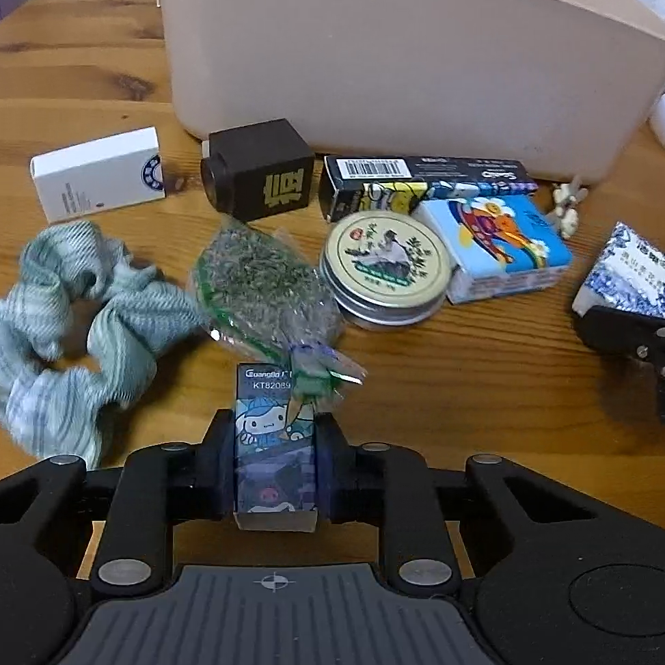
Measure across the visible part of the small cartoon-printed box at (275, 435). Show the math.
Physical size ~ 4.3 cm
Endpoints: (275, 531), (276, 367)
Size in pixels = sqrt((276 - 275)**2 + (531 - 367)**2) = 164 px
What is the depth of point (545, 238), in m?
0.212
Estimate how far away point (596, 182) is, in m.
0.268
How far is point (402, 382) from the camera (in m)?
0.189
